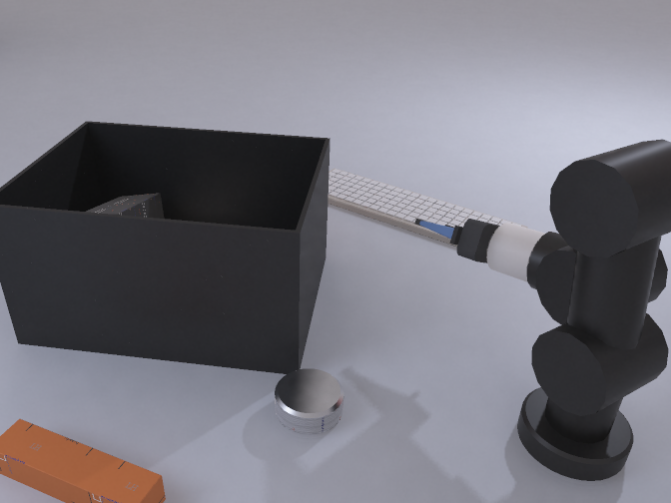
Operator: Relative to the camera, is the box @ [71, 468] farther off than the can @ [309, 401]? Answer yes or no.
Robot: no
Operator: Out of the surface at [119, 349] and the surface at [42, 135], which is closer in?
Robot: the surface at [119, 349]
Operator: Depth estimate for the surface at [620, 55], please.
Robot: 236.4 cm
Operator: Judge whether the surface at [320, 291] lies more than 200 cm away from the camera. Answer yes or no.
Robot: no
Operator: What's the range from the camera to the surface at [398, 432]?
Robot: 76.4 cm
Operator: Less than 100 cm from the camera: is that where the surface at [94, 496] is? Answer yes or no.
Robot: yes
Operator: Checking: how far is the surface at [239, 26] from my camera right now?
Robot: 260.3 cm
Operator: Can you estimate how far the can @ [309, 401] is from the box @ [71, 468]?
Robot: 27.0 cm
